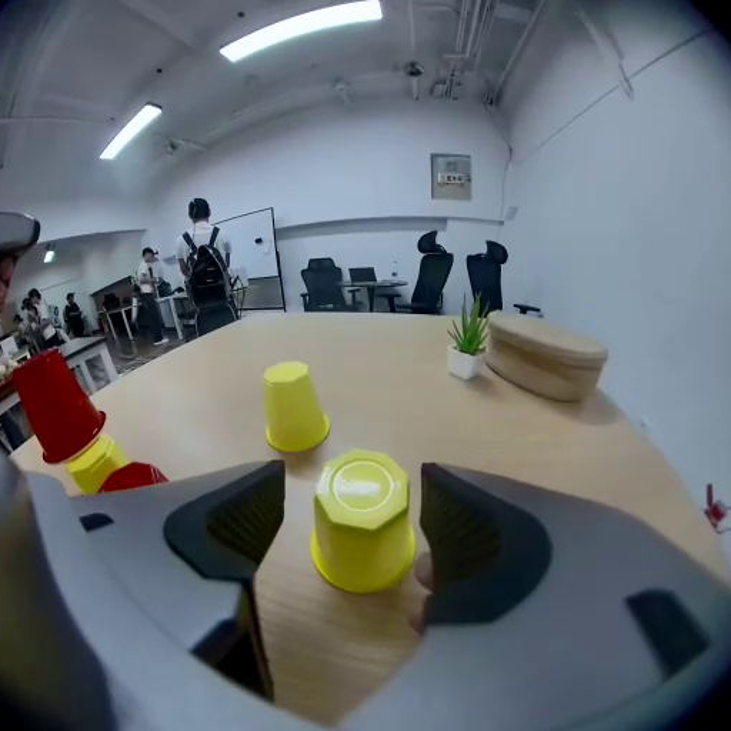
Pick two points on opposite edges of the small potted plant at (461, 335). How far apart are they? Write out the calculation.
True size ≈ 5.5 cm
Endpoints: (449, 334), (485, 339)
Size in the image = √((485 − 449)² + (339 − 334)²) = 36 px
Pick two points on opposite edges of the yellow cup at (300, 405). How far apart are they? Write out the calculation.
True size ≈ 5.3 cm
Endpoints: (266, 407), (319, 405)
Size in the image = √((319 − 266)² + (407 − 405)²) = 53 px
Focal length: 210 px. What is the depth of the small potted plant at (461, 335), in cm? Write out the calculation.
Distance = focal length × true size / size in the image = 210 × 5.5 / 36 = 32.1 cm
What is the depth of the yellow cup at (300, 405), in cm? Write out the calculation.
Distance = focal length × true size / size in the image = 210 × 5.3 / 53 = 21.0 cm
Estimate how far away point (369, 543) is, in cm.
6.7
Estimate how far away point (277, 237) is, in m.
2.63
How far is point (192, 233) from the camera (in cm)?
132.4
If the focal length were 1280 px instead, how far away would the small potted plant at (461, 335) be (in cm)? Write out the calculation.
Distance = focal length × true size / size in the image = 1280 × 5.5 / 36 = 195.6 cm
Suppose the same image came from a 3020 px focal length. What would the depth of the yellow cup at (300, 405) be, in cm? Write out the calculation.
Distance = focal length × true size / size in the image = 3020 × 5.3 / 53 = 302.0 cm
